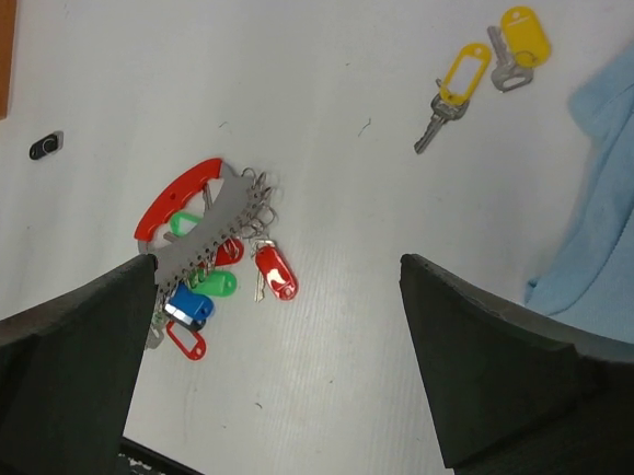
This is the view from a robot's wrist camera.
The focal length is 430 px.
Q1. How far should you strafe to line up with the glossy red strap near 187,185 in mm? Format: JSON Use signs: + is right.
A1. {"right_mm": -88}

Q2. Estimate the left/right move needed to align the gripper with the yellow tag near 528,43. (in mm) Format: JSON Use signs: + is right.
A2. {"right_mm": 173}

Q3. sideways move needed to align with the pale-blue cloth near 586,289 in mm? Format: JSON Positive means right.
A3. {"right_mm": 162}

Q4. Approach-axis distance from fingertips to the pale-blue cloth, please. (in mm) Format: JSON
A4. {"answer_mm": 28}

Q5. Is the yellow tag near 528,43 beyond where the jaws end up after a 100 mm advance along their pointing direction? Format: JSON
A5. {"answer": true}

